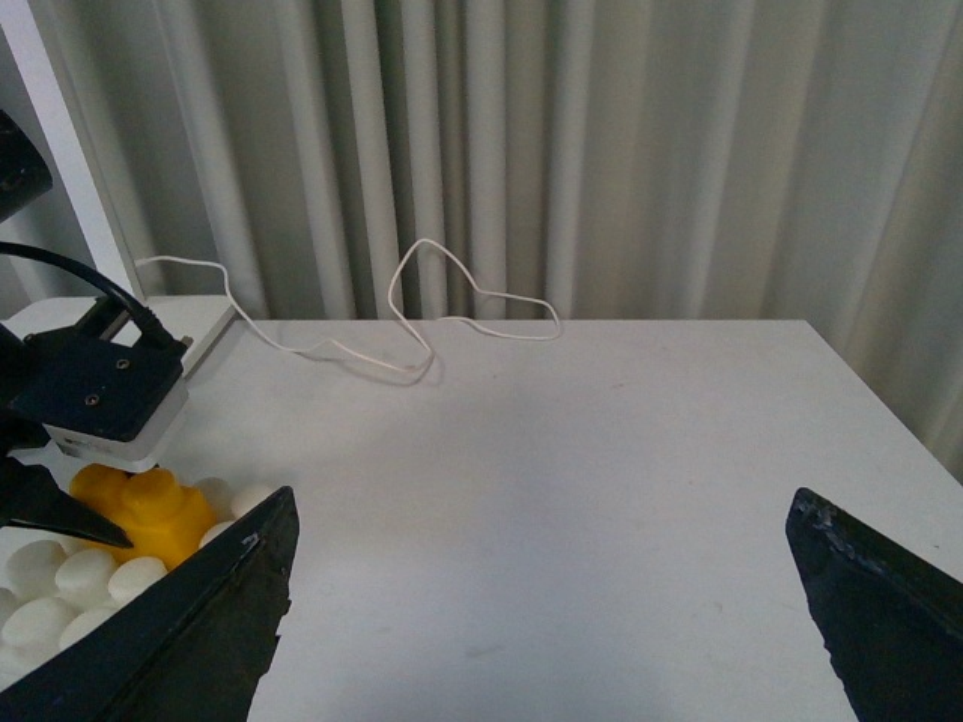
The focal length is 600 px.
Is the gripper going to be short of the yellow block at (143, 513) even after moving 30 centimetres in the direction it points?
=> no
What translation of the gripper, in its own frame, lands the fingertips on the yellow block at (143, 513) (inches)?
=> left 6.8 inches, then down 5.3 inches, then forward 5.4 inches
